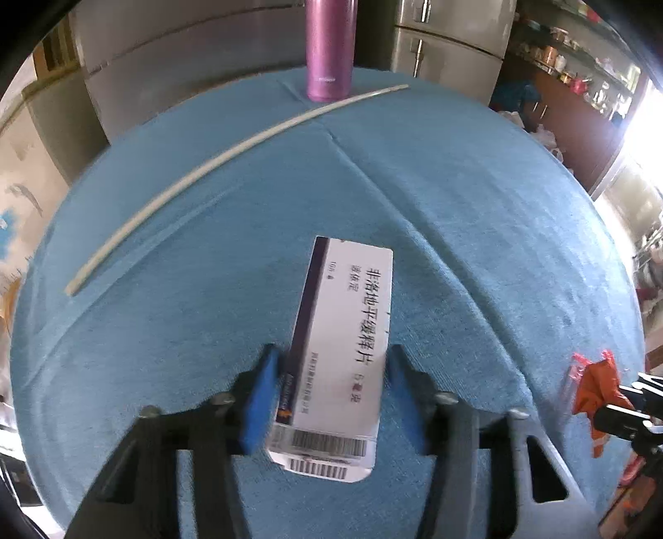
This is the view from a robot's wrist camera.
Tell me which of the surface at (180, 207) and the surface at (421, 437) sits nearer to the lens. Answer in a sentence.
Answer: Of the surface at (421, 437) and the surface at (180, 207), the one nearer the lens is the surface at (421, 437).
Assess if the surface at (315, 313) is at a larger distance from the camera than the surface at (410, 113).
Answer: Nope
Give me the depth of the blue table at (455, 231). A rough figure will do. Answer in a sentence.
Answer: From the viewpoint of this photo, the blue table at (455, 231) is 171 mm away.
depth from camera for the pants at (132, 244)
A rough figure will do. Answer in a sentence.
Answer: I can't spot any pants.
